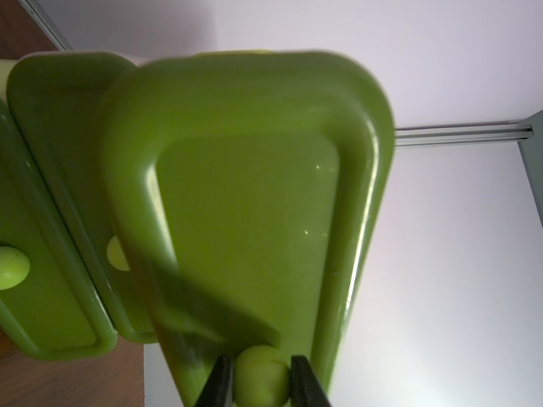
Q1. Between the spot at column 298, row 201 and the spot at column 121, row 365, how far is it, in mm? Answer in a sentence.
A1. The spot at column 121, row 365 and the spot at column 298, row 201 sit about 402 mm from each other.

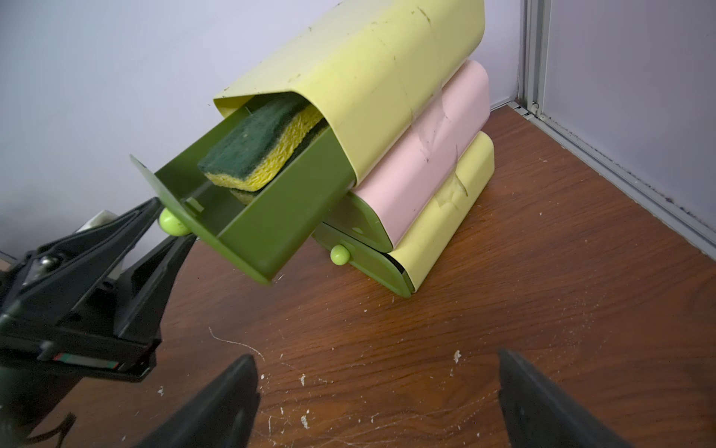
Q2. Between the spot at column 150, row 68 and the spot at column 625, row 297, how far is it, in mm? Answer in a sentence.
A2. The spot at column 625, row 297 and the spot at column 150, row 68 sit about 667 mm from each other.

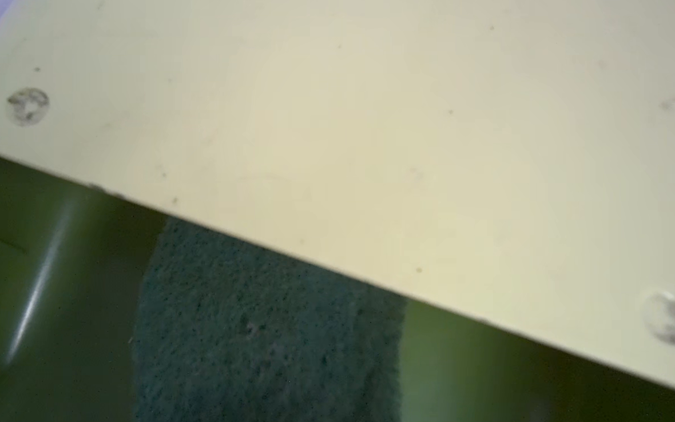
Q3. Between the spot at column 471, row 242 and the spot at column 260, row 172, how far is it, in mm? Answer in a sentence.
A3. The spot at column 260, row 172 and the spot at column 471, row 242 sit about 46 mm from each other.

